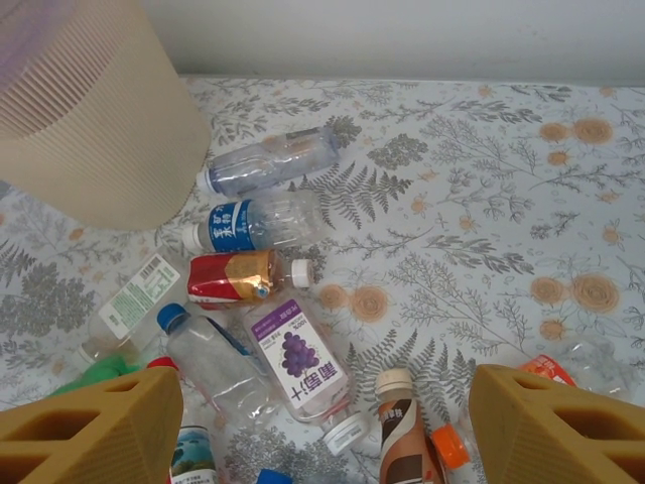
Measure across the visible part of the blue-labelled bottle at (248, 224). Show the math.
True size ≈ 16.3 cm
Endpoints: (183, 235), (320, 214)
Apparent size = √((320 - 183)² + (235 - 214)²) = 139 px
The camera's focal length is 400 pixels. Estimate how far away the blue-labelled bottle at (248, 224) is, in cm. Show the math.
Depth = focal length · true size / apparent size = 400 · 16.3 / 139 = 46.9 cm
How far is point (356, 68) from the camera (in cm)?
63.2
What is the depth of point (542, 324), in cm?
37.3
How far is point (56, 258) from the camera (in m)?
0.557
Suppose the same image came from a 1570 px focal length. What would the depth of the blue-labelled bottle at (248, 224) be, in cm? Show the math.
Depth = focal length · true size / apparent size = 1570 · 16.3 / 139 = 184.1 cm
